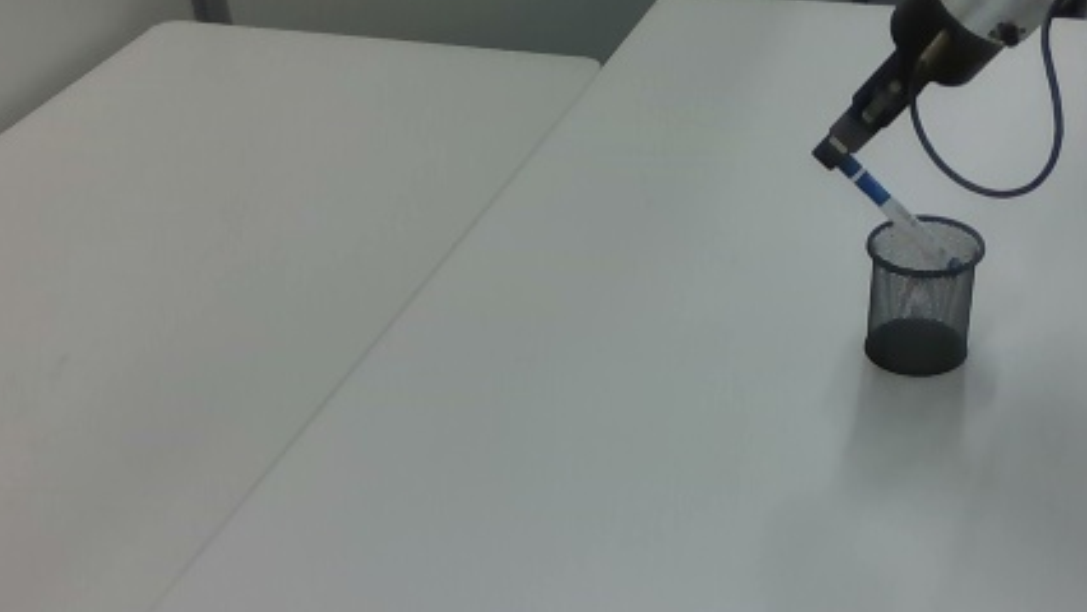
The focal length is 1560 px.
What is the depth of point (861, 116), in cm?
109.9
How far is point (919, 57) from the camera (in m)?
1.08
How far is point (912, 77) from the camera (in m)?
1.09
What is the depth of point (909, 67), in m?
1.09
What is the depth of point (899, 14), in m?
1.09
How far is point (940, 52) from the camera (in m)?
1.07
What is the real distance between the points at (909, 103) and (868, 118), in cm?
4.5
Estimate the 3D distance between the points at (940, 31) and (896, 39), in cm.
3.4
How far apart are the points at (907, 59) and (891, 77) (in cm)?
1.8
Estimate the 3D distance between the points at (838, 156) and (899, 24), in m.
0.13
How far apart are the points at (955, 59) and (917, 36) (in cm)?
3.1
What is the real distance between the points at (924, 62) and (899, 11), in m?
0.04
